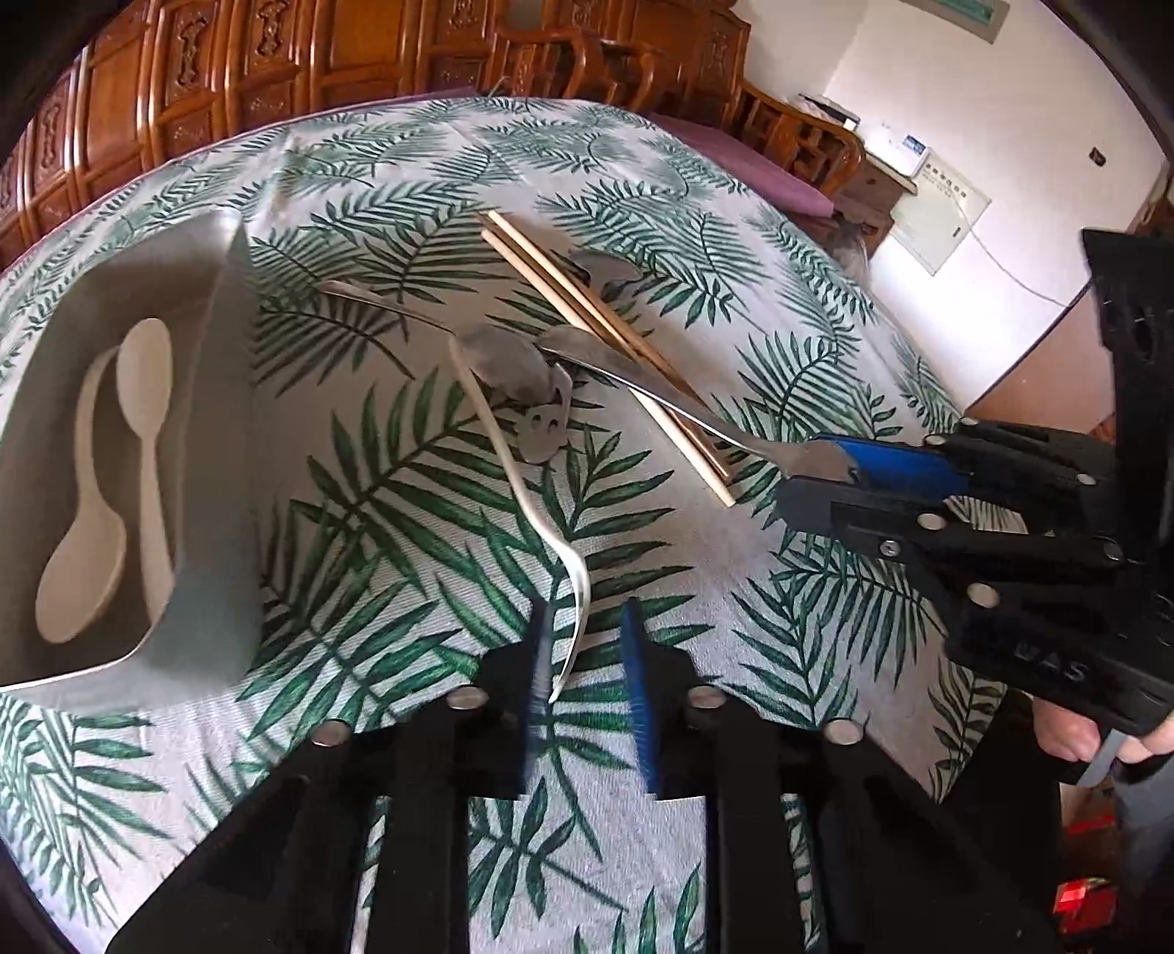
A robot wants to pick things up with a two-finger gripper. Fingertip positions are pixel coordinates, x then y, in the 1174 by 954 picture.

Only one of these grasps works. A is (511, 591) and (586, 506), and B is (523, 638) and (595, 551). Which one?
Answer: A

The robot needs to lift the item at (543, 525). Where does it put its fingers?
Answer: [[516, 573], [572, 513]]

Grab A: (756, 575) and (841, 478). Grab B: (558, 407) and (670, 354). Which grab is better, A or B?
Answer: B

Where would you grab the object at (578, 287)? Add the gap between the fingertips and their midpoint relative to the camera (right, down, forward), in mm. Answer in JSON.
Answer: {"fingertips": [[558, 401], [650, 332]], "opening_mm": 71, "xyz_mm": [10, -61, 193]}

